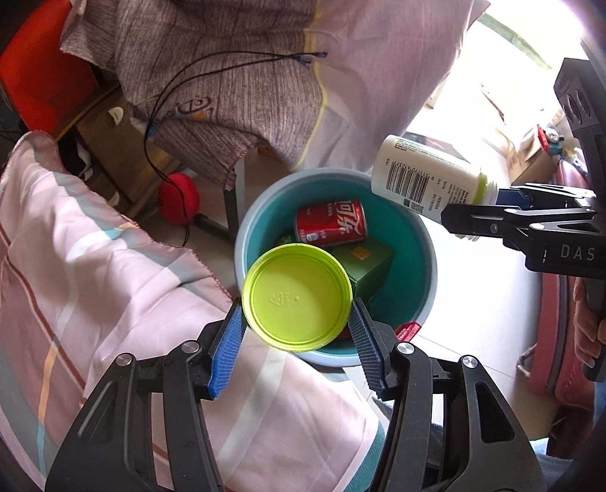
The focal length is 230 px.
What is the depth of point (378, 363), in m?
0.07
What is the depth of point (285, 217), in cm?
32.2
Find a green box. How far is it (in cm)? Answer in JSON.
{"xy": [364, 260], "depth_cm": 29.6}
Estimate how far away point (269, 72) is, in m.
0.30
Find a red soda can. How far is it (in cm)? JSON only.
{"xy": [333, 223], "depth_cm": 29.1}
